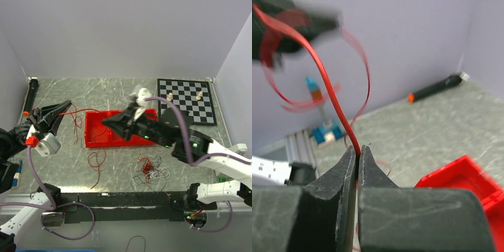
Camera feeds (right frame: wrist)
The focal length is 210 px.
> I want to know how far the red tray near (462,178) is from the camera. Report lengths in cm. A rough figure will do. Just the number.
58
> Report the depth value at point (322,52). Report lengths in cm. A rough figure will do. Just the number.
62
> How far is it from point (306,122) over to point (322,52) in cm? A rough figure will do. Just the number.
28
> how far apart the red tray near (462,178) and point (286,132)
Report lengths in cm. A rough figure will do. Just the number.
62
> What is the true 3D distance from point (418,55) to point (462,108) in cm? A rough figure will do. Just the number.
26
> Find the depth of point (418,55). Report lengths in cm. A rough figure will do. Just the number.
79
> I want to know how far point (286,132) is from the camera. Report lengths in cm. A rough figure will do. Just the number.
76
